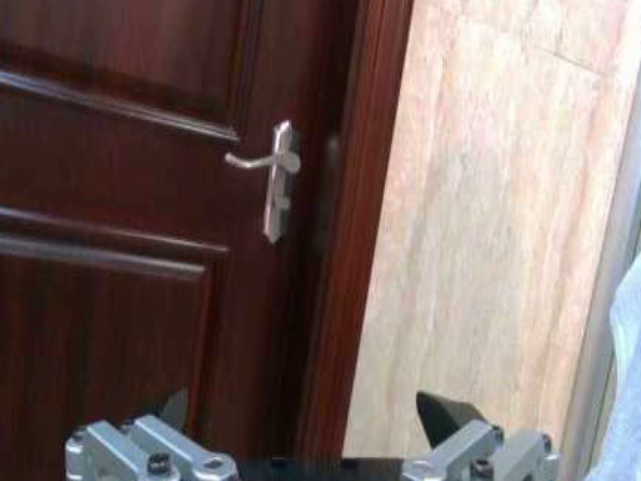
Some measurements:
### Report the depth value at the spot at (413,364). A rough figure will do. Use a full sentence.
The spot at (413,364) is at a depth of 31 inches.

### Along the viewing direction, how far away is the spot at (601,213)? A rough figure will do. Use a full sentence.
From the look of it, the spot at (601,213) is 36 inches from the camera.

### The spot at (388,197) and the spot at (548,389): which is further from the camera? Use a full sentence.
From the camera's viewpoint, the farther of the spot at (388,197) and the spot at (548,389) is the spot at (548,389).

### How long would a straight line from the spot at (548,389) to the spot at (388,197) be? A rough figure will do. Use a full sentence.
The vector from the spot at (548,389) to the spot at (388,197) has a length of 17 inches.

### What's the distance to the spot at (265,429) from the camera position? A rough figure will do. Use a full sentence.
The camera is separated from the spot at (265,429) by 31 inches.

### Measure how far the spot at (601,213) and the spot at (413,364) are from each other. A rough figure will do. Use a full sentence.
The Euclidean distance from the spot at (601,213) to the spot at (413,364) measures 17 inches.

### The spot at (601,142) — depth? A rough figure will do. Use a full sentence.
From the viewpoint of this photo, the spot at (601,142) is 35 inches away.

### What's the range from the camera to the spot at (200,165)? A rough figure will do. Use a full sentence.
The spot at (200,165) has a depth from the camera of 28 inches.

